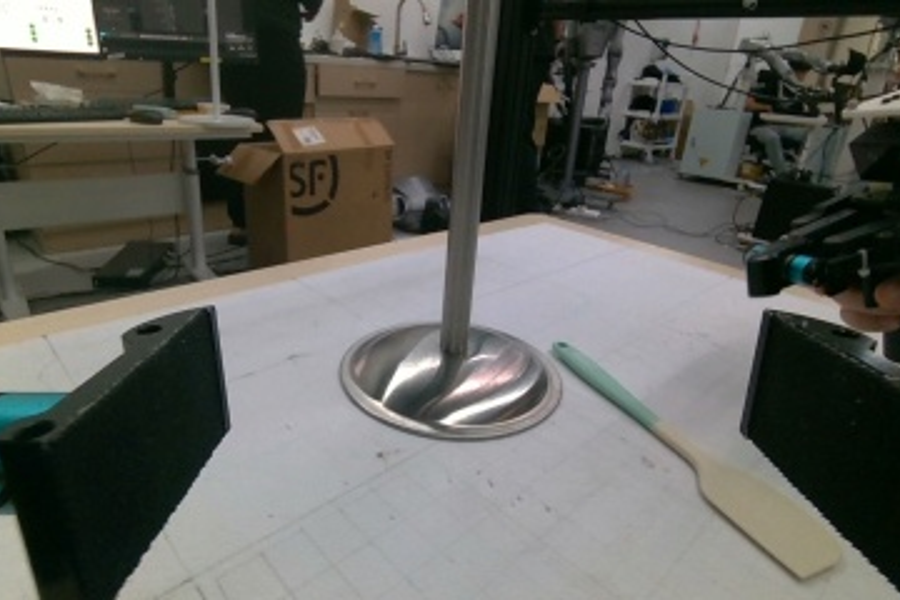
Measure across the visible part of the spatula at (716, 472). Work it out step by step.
Physical size ≈ 21.4 cm
Opposite edges: (556, 342), (829, 565)
Apparent size = √((829 - 556)² + (565 - 342)²) = 353 px
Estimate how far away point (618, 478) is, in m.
0.295
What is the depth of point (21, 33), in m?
1.417
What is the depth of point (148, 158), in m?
2.180
